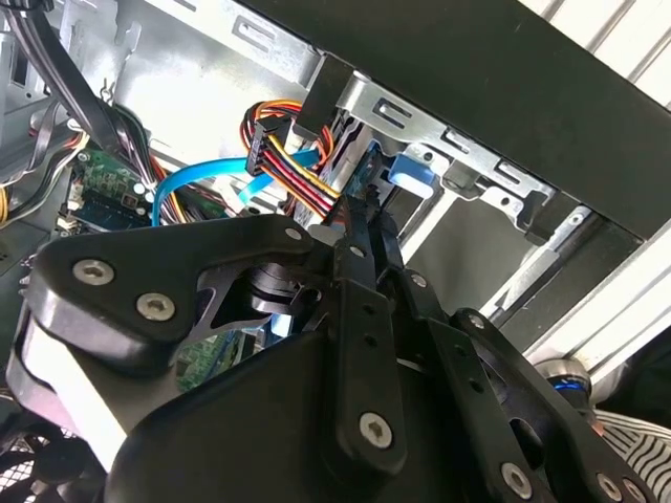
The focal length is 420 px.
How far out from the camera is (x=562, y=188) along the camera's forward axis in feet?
0.450

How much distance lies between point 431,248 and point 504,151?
0.161 m

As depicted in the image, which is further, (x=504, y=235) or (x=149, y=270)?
(x=504, y=235)

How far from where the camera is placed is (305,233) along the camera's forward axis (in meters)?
0.117

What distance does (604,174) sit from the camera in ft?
0.442

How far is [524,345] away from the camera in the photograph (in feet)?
0.575

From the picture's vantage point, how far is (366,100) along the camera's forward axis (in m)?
0.127

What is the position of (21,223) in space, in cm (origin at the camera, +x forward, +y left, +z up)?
(33.0, 25.1, 2.1)

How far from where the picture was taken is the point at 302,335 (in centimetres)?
8.5

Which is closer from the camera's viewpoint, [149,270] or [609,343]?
[149,270]

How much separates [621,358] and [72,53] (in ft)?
1.751

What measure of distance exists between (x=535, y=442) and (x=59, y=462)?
37.2 centimetres

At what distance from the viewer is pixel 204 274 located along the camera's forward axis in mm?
85

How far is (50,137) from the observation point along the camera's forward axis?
22.5 centimetres

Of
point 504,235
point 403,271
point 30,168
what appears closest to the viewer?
point 403,271

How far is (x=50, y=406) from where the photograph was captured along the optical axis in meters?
0.077

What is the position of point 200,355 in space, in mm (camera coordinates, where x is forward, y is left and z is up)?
(400, 128, -102)

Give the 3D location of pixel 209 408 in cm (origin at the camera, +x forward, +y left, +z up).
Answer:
(6.2, 1.9, -2.4)

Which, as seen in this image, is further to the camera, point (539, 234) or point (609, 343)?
point (609, 343)

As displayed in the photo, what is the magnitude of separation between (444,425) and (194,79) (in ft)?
0.919

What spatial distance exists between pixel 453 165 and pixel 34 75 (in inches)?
8.76

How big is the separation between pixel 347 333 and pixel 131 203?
0.277 meters

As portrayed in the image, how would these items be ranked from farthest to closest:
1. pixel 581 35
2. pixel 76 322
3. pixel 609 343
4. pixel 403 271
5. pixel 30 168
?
pixel 609 343 → pixel 581 35 → pixel 30 168 → pixel 403 271 → pixel 76 322
